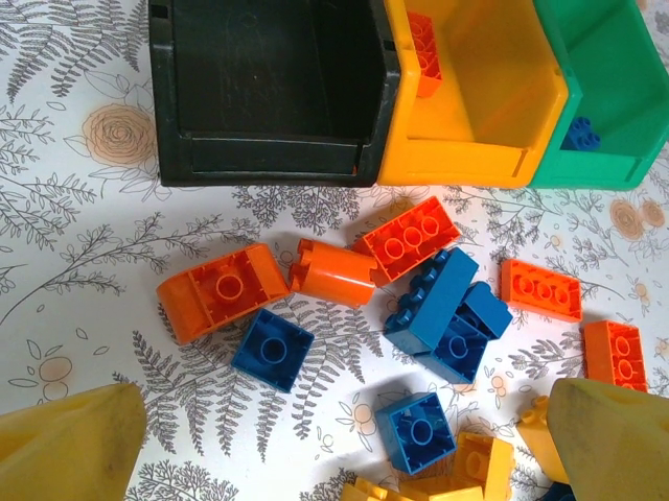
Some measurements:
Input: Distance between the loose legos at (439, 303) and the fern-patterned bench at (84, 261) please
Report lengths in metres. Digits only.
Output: 0.190
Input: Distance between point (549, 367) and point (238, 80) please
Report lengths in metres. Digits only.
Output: 0.289
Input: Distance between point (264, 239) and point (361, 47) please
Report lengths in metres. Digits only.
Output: 0.124
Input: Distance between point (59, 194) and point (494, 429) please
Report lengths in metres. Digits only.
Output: 0.286
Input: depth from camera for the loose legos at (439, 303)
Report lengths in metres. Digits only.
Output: 0.232
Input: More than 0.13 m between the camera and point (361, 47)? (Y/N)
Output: Y.
